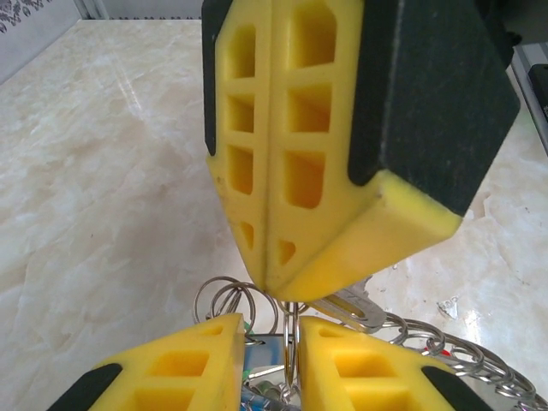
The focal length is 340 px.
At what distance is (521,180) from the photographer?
30.0cm

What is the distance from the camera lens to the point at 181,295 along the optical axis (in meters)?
0.262

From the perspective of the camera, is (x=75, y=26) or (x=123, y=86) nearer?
(x=123, y=86)

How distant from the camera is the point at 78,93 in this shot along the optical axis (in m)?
0.466

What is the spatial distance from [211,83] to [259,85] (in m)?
0.019

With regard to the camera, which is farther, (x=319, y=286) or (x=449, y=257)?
(x=449, y=257)

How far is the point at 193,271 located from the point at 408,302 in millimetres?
165

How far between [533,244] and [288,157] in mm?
286

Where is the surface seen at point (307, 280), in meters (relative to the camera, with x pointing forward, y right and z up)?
(0.066, 0.008, -0.014)

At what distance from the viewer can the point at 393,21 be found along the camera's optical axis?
4.3 centimetres

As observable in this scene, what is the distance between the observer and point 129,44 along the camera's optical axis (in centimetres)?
54.6

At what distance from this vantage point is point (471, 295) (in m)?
0.240

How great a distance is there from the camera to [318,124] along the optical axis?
63 mm

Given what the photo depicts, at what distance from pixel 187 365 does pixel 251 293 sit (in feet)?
0.617

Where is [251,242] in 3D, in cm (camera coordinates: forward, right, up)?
(7.6, -0.4, -0.8)

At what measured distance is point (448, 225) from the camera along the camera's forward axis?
63 mm

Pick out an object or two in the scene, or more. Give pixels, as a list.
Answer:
- silver key [355, 308]
- ring wire [292, 342]

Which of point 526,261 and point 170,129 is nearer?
point 526,261
